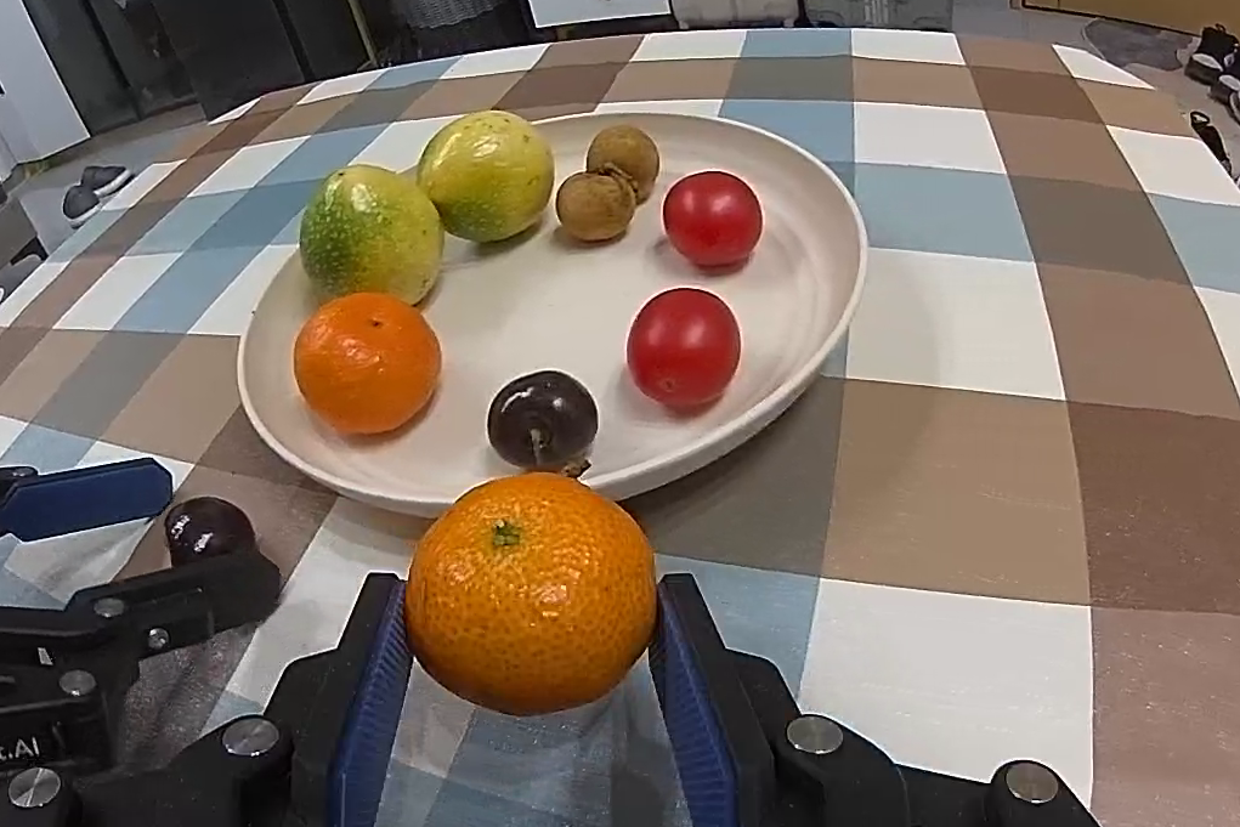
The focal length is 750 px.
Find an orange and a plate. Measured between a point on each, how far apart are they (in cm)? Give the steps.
Orange: at (530, 590), depth ≈ 10.7 cm
Plate: at (524, 305), depth ≈ 24.6 cm
Gap across the image ≈ 6.2 cm
Depth gap = 24.6 - 10.7 = 13.9 cm
Total distance = sqrt(gap across the image^2 + depth gap^2) = sqrt(6.2^2 + 13.9^2) = 15.2 cm
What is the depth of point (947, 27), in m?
1.233
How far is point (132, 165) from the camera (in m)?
2.158
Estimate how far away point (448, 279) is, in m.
0.267
